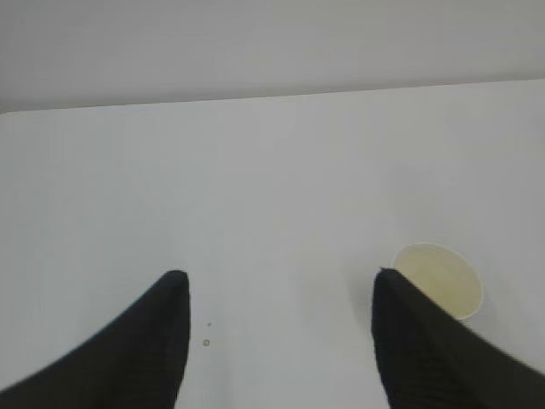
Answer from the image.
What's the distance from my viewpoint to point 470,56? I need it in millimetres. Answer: 680
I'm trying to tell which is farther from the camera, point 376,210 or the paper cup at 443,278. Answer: point 376,210
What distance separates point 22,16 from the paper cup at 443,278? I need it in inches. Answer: 22
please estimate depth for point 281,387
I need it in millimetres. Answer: 373
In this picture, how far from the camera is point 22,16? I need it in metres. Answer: 0.53
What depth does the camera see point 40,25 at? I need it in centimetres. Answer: 54
